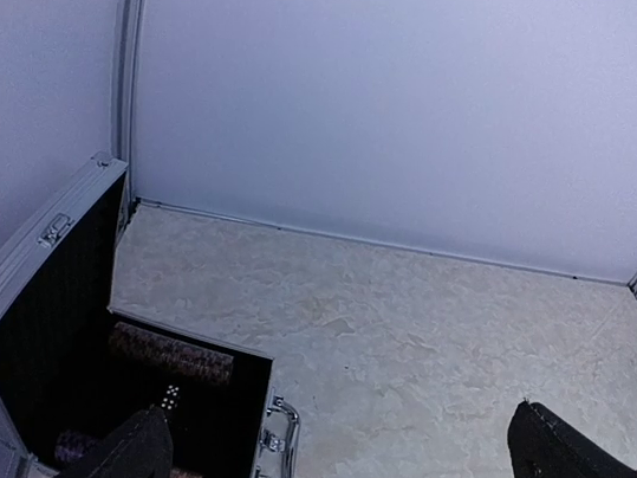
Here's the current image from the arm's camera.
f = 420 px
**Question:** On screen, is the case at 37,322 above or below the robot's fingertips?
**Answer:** above

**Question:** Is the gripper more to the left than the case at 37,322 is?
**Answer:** no

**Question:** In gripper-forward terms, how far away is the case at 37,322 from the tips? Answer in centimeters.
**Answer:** 13.4

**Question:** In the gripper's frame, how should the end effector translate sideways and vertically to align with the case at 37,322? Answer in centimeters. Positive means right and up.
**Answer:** (-22.1, -8.6)

